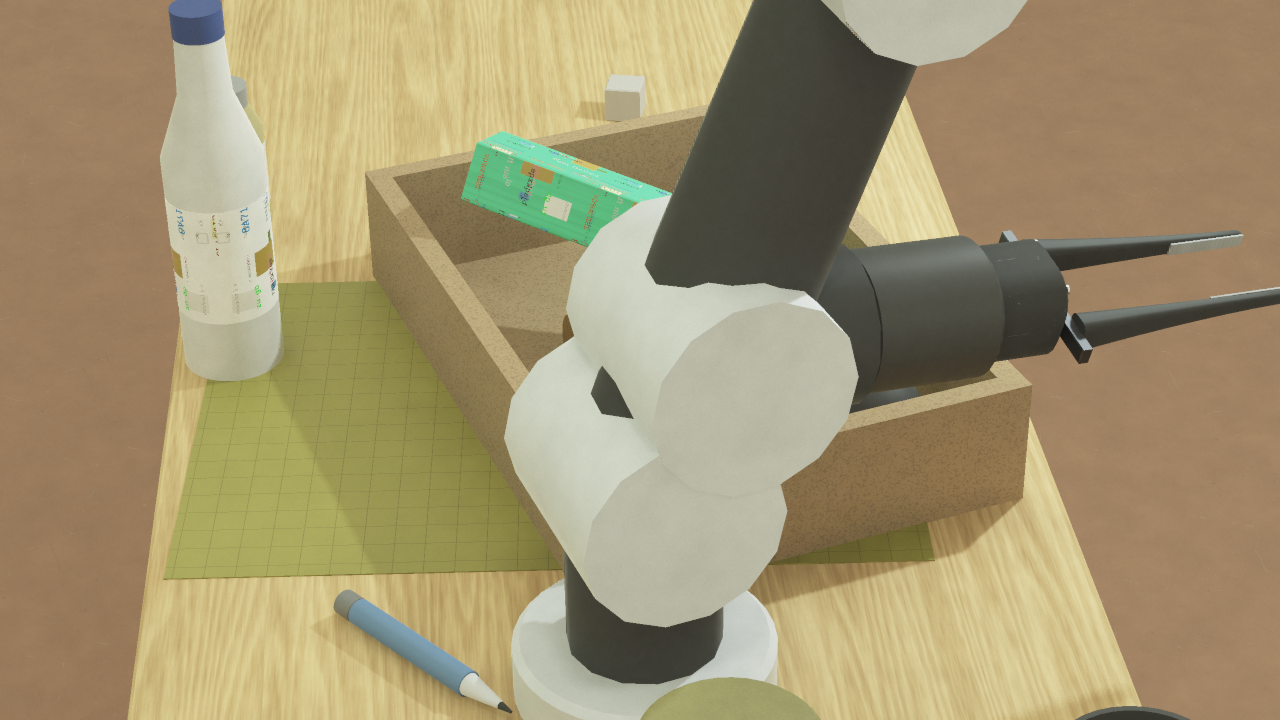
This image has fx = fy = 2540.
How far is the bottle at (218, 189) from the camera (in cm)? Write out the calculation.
Physical size ~ 5.8 cm
Edges: (164, 195), (266, 184)
Apparent size = sqrt((266 - 164)**2 + (195 - 184)**2) = 103 px
Distance = focal length * physical size / apparent size = 2540 * 5.8 / 103 = 143.0 cm
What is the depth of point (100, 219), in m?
3.180
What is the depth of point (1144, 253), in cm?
128.9
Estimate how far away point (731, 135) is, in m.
1.117
